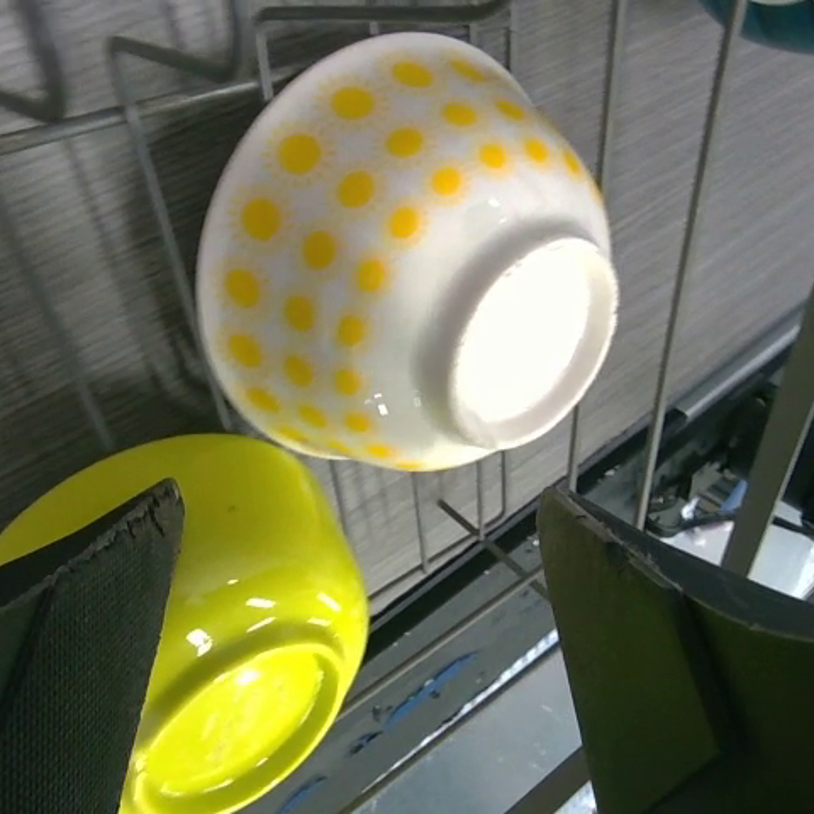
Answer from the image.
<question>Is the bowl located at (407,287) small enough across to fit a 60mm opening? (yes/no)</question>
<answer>No.</answer>
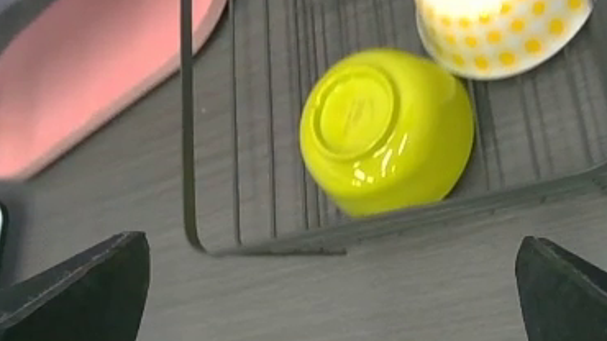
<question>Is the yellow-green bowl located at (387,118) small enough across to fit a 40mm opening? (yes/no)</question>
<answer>No.</answer>
